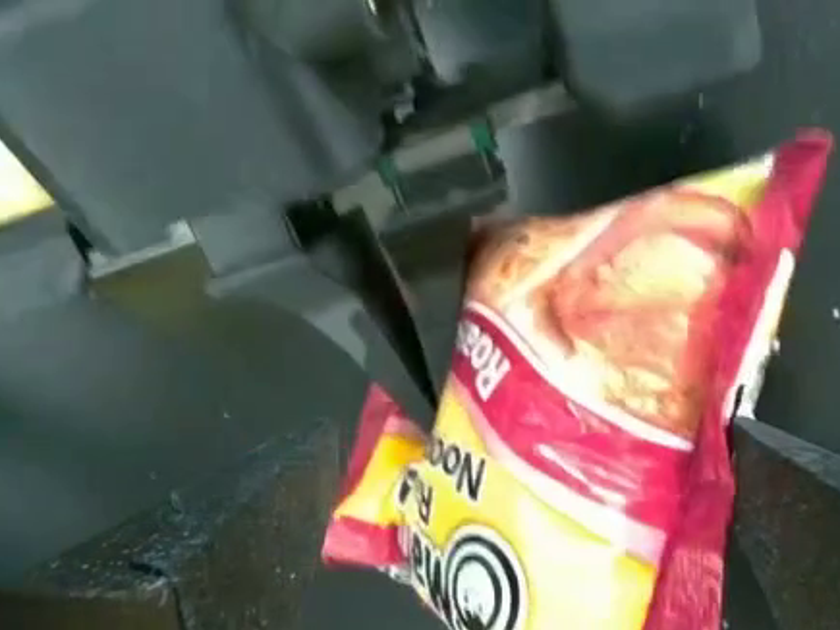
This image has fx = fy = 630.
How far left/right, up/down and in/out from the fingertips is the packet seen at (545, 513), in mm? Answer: Right by 3 mm, down by 21 mm, forward by 12 mm
